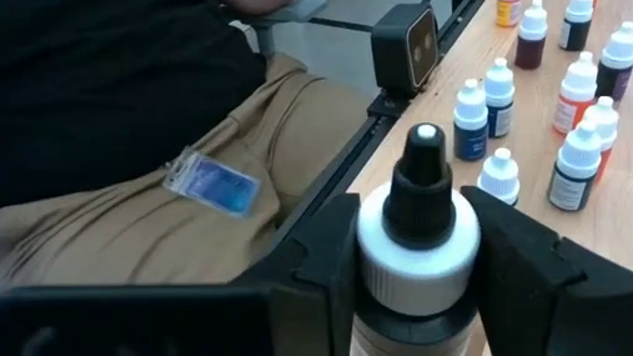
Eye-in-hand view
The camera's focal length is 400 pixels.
If the image were wrongly displayed as its mirror image, which way would one look from the dark food coloring bottle located at [576, 26] to find the blue-capped bottle located at [471, 113], left or right? Answer: right
Which edge of the image, right or left, should be trimmed inward to remove the blue-capped bottle located at [471, 113] while keeping the dark food coloring bottle located at [576, 26]? Answer: left
Raising the minimum range of a depth filter until one of the white cap located at [498, 180] or the dark food coloring bottle located at [576, 26] is dropped, which goes first? Answer: the white cap
Would the dark food coloring bottle located at [576, 26] need a longer hook than the white cap located at [498, 180] to pull it in to the camera? Answer: yes
If a loop walks image rows from top to bottom, which of the white cap located at [498, 180] or the blue-capped bottle located at [471, 113] does it hit last? Answer: the white cap
